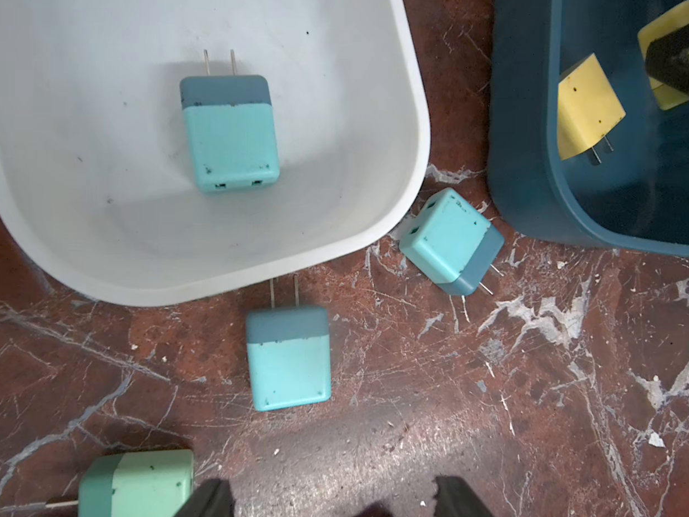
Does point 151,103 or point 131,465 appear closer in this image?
point 131,465

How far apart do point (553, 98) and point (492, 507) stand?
23.0cm

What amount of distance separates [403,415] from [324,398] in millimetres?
64

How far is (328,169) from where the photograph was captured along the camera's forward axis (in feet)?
0.71

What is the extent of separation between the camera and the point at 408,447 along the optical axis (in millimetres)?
223

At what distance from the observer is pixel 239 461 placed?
0.20 metres

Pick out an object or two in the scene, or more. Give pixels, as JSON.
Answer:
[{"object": "white bin", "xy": [60, 155]}]

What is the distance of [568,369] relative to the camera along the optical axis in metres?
0.26

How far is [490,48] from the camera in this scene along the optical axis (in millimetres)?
259

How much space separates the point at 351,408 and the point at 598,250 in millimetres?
207

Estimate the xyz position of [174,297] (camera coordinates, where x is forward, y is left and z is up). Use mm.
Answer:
(133, 62, -14)

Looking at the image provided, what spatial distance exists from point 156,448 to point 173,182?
5.07 inches

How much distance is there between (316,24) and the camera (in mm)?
220

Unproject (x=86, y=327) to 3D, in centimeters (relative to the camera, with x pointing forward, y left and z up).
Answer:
(17.9, 12.8, -3.3)

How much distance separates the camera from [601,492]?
0.26 metres

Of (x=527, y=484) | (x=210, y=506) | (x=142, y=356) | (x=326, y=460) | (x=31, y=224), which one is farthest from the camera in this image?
(x=527, y=484)

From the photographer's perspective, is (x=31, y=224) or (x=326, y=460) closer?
(x=31, y=224)

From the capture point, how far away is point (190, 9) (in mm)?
202
